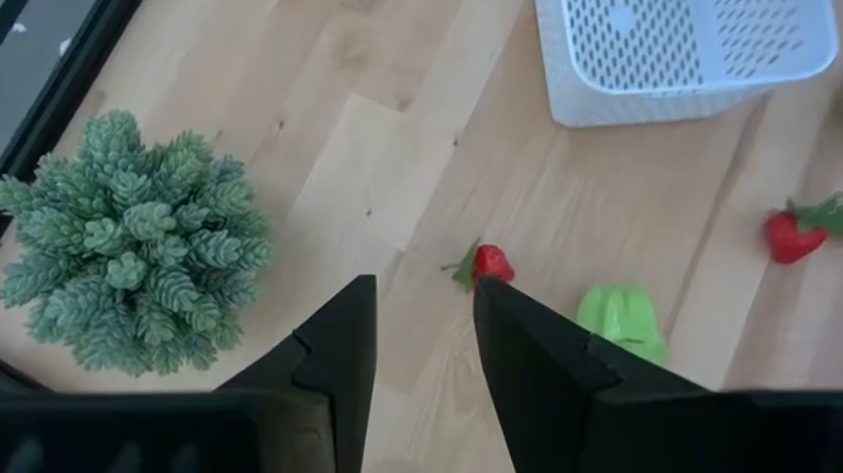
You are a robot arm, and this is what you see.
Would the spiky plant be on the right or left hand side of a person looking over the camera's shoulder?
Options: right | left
left
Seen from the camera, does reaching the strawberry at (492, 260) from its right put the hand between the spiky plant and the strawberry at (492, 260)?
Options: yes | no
no
